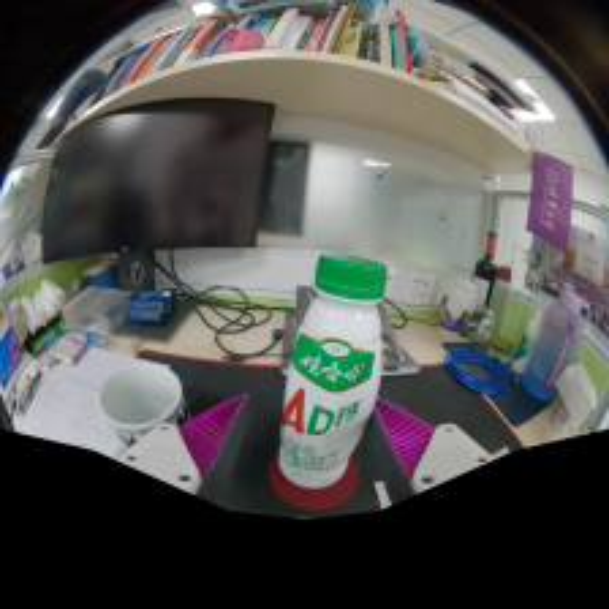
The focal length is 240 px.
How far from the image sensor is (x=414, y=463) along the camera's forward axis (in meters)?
0.071

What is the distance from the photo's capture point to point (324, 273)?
11.2 cm

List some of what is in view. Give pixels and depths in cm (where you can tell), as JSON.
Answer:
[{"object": "single bookshelf", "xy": [327, 39]}, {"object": "cluttered desk", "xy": [436, 409], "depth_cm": 28.6}]

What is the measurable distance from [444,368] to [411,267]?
27.4 centimetres

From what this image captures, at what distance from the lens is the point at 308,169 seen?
484 millimetres

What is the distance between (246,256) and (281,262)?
0.083 meters

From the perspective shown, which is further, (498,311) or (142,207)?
(498,311)

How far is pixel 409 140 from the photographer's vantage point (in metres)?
0.444

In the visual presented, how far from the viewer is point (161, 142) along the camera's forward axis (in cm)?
30.9

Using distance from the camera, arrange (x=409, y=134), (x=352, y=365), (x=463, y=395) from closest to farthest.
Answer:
(x=352, y=365)
(x=463, y=395)
(x=409, y=134)

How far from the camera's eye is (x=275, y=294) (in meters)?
0.564

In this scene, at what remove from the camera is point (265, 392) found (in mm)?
305

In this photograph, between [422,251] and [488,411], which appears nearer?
[488,411]

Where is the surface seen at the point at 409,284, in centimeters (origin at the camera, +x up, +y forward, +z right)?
(4.9, 57.0, 26.5)

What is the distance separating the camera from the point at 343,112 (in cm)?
37.9

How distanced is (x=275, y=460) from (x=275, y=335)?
0.274 m

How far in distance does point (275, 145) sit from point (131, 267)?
0.447m

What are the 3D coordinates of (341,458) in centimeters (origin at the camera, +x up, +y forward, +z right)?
(-10.9, 14.0, 2.5)
